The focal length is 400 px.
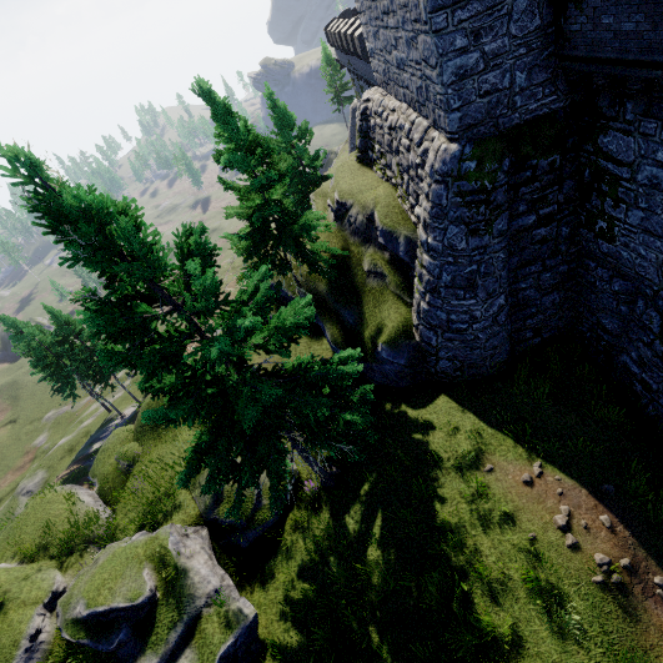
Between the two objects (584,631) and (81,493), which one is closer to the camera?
(584,631)

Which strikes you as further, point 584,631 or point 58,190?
point 584,631

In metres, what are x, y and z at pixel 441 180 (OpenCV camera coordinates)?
(3.19, -4.40, 11.34)

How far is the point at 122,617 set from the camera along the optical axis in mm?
11547

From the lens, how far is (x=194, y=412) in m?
8.49

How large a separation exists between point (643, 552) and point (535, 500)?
233cm

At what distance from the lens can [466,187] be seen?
10966mm

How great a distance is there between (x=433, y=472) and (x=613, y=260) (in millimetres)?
8450

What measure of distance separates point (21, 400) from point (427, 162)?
78.1 metres

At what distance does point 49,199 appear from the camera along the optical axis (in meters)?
6.33

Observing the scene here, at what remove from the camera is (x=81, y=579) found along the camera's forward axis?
510 inches

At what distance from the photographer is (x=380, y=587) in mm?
10976

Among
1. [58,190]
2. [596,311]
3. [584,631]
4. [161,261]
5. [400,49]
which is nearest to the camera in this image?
[58,190]

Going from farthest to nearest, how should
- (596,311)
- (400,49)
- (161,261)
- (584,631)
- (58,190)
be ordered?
(596,311) → (400,49) → (584,631) → (161,261) → (58,190)

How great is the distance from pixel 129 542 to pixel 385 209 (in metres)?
14.8

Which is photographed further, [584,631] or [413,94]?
[413,94]

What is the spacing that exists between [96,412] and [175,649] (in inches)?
1842

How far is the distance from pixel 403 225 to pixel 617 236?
663cm

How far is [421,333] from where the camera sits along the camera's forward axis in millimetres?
14565

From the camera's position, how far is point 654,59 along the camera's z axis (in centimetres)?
745

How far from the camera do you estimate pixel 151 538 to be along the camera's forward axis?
12.9 meters

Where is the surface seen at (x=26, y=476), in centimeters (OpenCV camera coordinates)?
(-3375, 1589, 4529)

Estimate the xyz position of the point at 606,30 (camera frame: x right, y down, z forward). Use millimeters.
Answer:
(5885, -6456, 8185)
